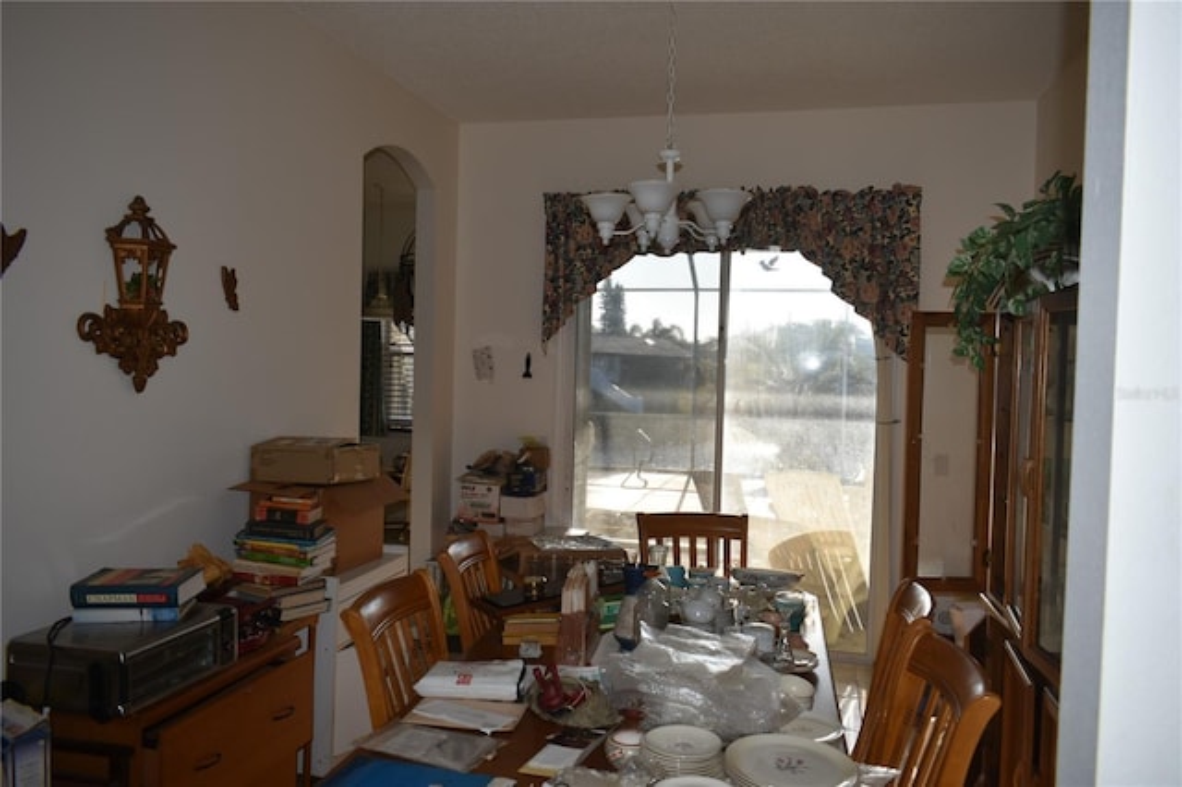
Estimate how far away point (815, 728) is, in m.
1.705
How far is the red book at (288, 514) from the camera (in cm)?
283.6
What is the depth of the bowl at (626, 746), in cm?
158.0
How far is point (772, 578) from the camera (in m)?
2.893
